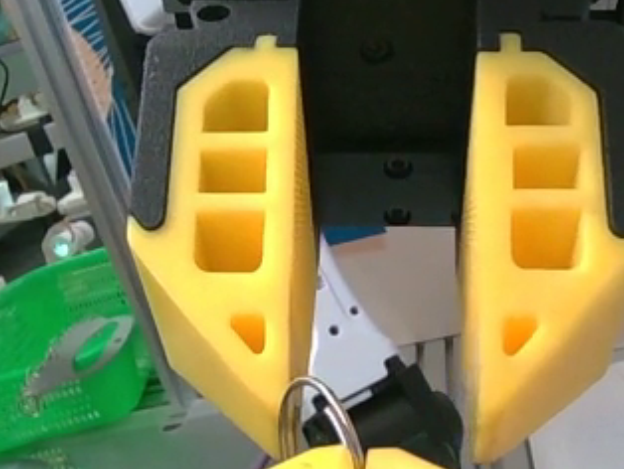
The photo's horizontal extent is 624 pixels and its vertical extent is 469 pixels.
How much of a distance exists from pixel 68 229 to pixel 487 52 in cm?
115.6

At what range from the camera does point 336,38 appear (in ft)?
0.504

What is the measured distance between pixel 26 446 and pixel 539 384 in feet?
2.691

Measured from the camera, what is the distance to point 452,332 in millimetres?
787

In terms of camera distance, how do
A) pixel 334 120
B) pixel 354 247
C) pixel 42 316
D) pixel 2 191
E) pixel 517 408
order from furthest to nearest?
pixel 2 191
pixel 42 316
pixel 354 247
pixel 334 120
pixel 517 408

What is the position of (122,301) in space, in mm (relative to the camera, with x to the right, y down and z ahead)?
(-266, 93, 1119)

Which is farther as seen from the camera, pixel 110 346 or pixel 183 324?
pixel 110 346

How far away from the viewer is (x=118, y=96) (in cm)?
76.1

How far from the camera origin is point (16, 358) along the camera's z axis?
3.383 feet

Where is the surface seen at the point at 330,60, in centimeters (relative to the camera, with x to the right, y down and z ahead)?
(0.4, -3.5, 15.7)

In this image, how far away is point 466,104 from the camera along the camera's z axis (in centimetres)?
16.1

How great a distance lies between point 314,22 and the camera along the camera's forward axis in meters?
0.152

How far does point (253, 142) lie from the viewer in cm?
12.7

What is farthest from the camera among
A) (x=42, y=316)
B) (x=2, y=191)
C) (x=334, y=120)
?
(x=2, y=191)

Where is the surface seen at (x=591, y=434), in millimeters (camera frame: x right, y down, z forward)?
(212, 151, 583)

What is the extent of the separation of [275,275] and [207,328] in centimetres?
1.2

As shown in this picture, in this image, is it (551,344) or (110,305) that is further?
(110,305)

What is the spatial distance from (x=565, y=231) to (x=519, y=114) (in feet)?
0.083

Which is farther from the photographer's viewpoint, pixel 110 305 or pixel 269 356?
pixel 110 305

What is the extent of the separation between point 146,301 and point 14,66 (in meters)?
0.302

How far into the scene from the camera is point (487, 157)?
0.122 meters

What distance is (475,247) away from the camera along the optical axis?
4.60 inches

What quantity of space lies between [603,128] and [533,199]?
18mm
